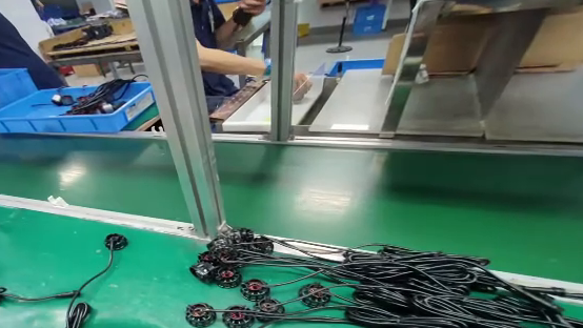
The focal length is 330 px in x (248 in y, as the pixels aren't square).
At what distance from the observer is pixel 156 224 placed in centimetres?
55.5

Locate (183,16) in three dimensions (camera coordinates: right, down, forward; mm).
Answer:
(-98, -168, 330)

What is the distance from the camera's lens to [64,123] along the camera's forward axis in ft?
3.263

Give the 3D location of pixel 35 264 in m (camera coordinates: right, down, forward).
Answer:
(-0.421, 0.209, 0.437)

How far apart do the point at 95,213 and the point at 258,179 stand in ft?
1.217

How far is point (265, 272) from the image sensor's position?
1.490 feet

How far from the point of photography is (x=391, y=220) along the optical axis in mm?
781

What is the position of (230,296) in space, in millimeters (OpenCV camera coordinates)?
(-72, 232, 408)

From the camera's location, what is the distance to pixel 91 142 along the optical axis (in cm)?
106.4

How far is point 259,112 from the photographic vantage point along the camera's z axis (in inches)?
49.86

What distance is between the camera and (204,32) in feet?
4.325

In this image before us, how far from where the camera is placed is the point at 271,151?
0.857 meters

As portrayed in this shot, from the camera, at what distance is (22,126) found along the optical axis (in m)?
1.004
